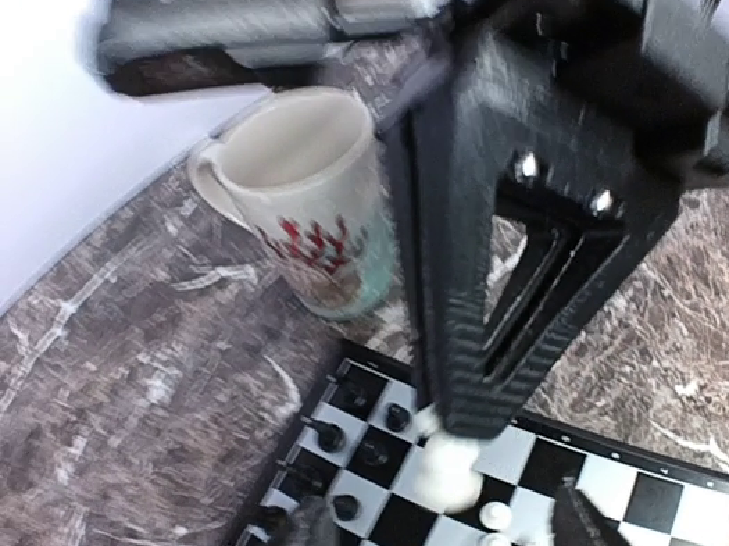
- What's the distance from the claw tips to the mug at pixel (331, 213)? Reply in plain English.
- Estimated at 185 millimetres.
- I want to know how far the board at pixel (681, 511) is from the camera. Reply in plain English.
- Roughly 221 millimetres from the viewpoint.
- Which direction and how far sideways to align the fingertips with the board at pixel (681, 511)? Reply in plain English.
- It's 139 millimetres to the right.
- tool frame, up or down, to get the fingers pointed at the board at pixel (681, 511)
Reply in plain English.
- Shift down.
